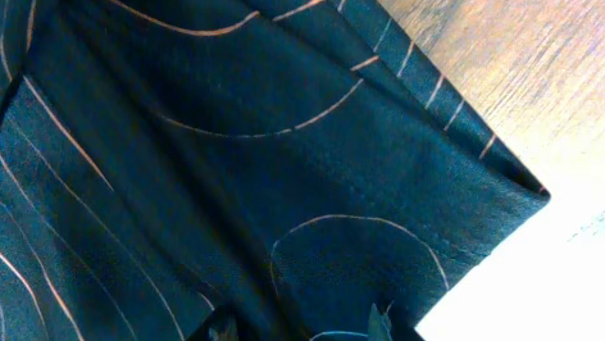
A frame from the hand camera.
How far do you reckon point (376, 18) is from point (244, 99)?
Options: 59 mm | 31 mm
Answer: 31 mm
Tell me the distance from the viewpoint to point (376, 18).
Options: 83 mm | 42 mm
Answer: 83 mm
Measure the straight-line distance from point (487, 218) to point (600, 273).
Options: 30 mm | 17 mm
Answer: 30 mm
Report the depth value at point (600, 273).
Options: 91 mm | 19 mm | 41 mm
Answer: 91 mm
